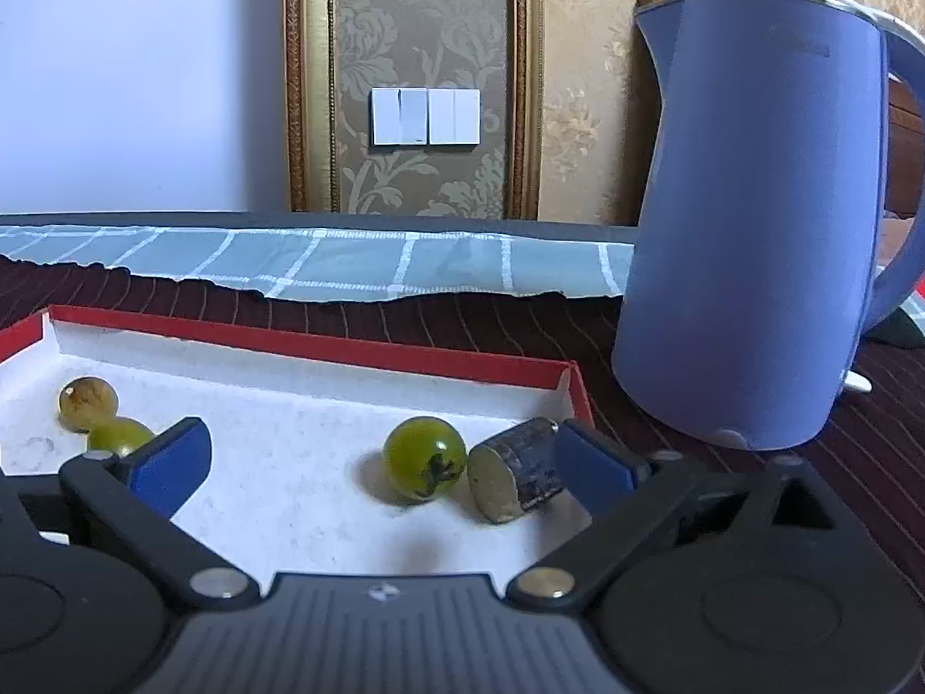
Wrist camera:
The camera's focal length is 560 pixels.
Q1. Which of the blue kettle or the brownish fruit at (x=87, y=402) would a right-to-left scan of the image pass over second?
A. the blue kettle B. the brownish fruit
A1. B. the brownish fruit

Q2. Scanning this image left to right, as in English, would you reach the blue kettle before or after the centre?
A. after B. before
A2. A. after

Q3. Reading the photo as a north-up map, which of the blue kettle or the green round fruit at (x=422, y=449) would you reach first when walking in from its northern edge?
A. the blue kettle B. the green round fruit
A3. A. the blue kettle

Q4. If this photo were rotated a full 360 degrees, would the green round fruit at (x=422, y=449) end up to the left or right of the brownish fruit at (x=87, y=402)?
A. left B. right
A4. B. right

